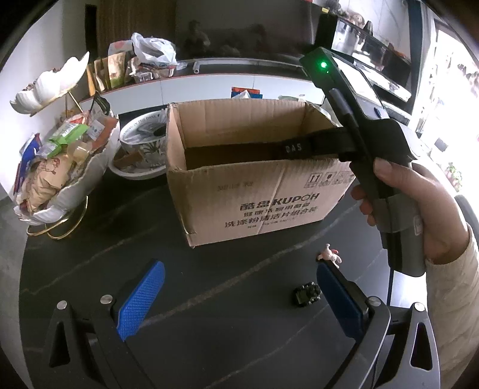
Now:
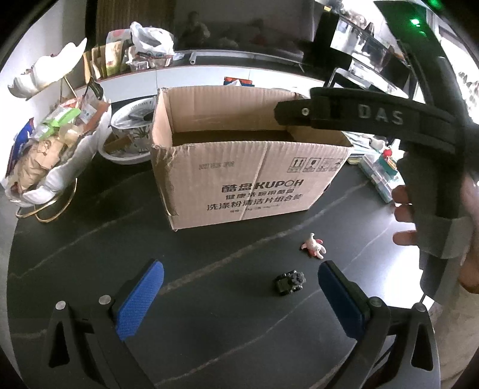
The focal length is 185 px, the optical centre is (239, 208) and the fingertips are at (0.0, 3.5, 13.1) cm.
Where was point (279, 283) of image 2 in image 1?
[298, 295]
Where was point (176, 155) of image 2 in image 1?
[195, 178]
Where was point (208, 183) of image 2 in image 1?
[226, 203]
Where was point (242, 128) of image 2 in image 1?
[254, 141]
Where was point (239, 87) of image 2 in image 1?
[249, 99]
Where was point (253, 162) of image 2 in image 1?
[271, 181]
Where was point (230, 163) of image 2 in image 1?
[249, 183]
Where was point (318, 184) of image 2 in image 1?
[333, 196]
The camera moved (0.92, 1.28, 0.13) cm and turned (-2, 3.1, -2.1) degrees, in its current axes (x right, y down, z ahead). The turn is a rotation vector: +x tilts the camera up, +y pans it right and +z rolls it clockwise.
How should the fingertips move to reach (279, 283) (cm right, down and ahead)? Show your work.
In image 1: (298, 295)
Lens distortion: too large to triangulate
Estimated depth ~ 22.1 cm
Right of the camera ~ 5.1 cm
Down from the camera ~ 9.7 cm
From the fingertips = (right, down, depth) - fingertips = (5.1, 9.7, 22.1) - (0.0, 3.5, 13.1) = (5.1, 6.2, 9.0) cm
Is that point where the fingertips would close? no
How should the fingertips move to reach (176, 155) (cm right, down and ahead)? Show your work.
In image 1: (195, 178)
Lens distortion: too large to triangulate
Estimated depth ~ 14.2 cm
Right of the camera ~ -5.2 cm
Down from the camera ~ -4.3 cm
From the fingertips = (right, down, depth) - fingertips = (-5.2, -4.3, 14.2) - (0.0, 3.5, 13.1) = (-5.2, -7.8, 1.1) cm
Is that point where the fingertips would close? no
